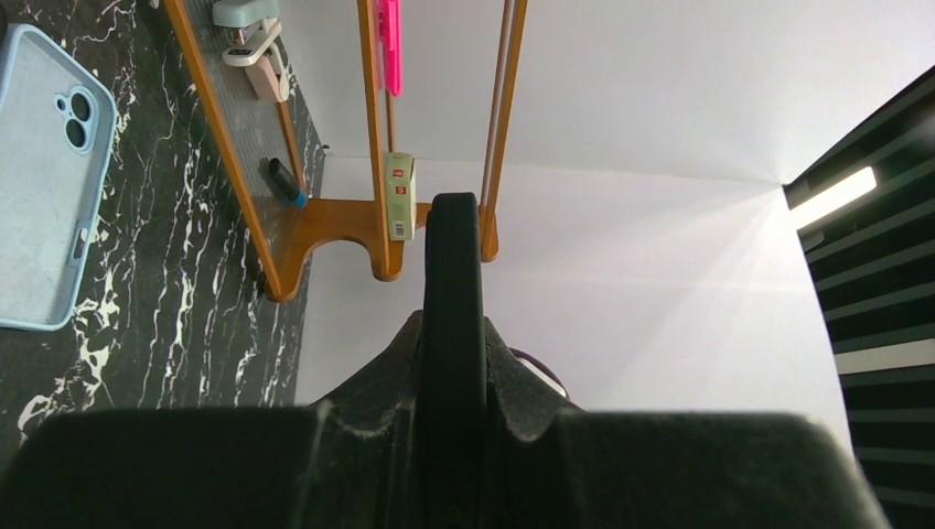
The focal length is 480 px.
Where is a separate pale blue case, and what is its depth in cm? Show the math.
Location: (53, 171)
Endpoints: (58, 46), (58, 327)
Apparent size = 327 - 46 = 281 px
Physical size ≈ 15.5 cm
Depth = focal length · physical size / apparent size = 480 · 15.5 / 281 = 26.5 cm
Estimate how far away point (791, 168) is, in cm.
97.0
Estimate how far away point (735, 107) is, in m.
0.808
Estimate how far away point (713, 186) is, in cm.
100.7
